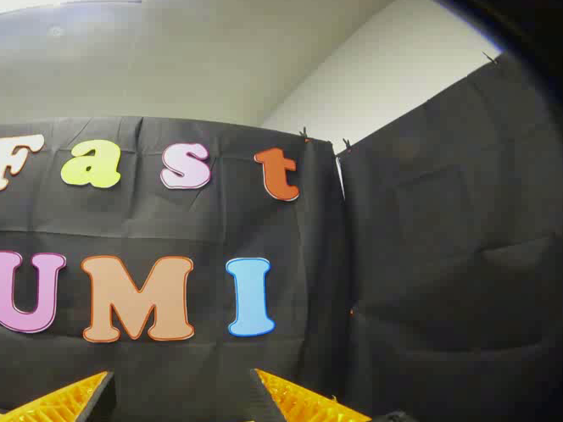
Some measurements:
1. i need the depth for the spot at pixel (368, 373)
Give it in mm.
About 1032 mm
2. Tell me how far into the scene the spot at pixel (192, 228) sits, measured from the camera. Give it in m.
About 0.933 m
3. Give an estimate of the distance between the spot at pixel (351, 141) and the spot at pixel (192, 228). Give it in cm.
About 135.0 cm
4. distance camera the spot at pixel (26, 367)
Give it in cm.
About 42.7 cm
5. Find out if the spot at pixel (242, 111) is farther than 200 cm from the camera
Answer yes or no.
Yes
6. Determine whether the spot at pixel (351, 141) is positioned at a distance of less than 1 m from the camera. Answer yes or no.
No
